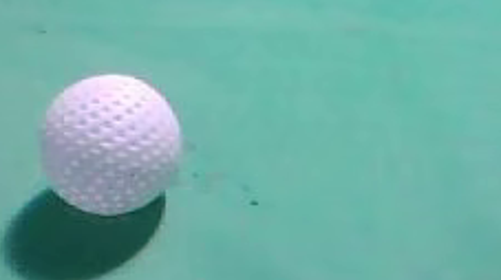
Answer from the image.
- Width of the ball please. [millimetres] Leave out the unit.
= 38
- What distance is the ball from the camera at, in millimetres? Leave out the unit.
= 294
